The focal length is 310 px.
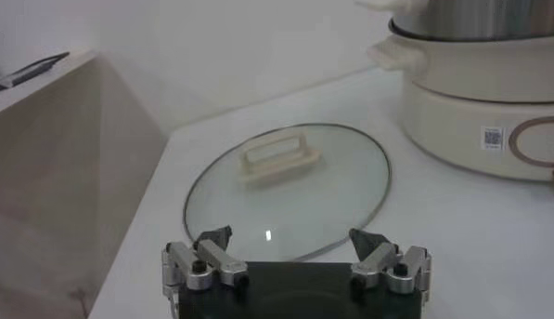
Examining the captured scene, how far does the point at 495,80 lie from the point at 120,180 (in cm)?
77.6

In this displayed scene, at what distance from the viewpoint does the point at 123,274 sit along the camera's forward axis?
1.178ft

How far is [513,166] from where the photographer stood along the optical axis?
0.29m

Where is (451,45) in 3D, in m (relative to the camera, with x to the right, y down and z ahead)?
(0.154, -0.100, 0.265)

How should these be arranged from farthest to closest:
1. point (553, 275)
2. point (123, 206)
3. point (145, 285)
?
1. point (123, 206)
2. point (145, 285)
3. point (553, 275)

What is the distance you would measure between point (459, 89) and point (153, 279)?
0.38m

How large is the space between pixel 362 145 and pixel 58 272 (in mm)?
982

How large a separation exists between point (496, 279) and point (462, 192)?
3.90 inches

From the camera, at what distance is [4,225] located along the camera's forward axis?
0.80m

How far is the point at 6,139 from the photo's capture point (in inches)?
26.62

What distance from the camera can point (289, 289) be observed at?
144 mm

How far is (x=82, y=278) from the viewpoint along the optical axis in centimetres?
93.8

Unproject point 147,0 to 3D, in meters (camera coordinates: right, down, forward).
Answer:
(-0.239, -0.291, 0.557)

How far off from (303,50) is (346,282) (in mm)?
552

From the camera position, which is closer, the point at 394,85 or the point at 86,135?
the point at 394,85

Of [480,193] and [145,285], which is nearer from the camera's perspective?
[480,193]

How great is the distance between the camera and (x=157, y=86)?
2.116 feet

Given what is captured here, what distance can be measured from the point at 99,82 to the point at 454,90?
0.64m

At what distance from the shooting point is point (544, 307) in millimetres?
221

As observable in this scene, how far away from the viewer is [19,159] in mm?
706

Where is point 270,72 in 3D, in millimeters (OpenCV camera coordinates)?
(-14, -183, 643)

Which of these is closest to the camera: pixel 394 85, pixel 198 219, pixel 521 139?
pixel 521 139
